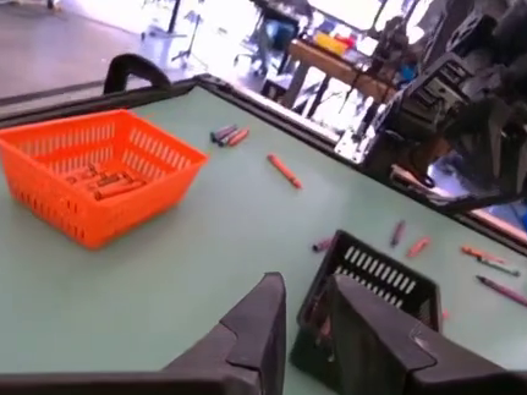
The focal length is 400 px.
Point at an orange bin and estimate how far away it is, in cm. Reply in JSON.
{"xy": [99, 170], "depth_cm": 41.6}
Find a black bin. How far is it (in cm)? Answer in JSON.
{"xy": [355, 261], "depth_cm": 41.3}
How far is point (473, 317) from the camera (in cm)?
50.4
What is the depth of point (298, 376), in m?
0.315
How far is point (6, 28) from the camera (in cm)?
255.1
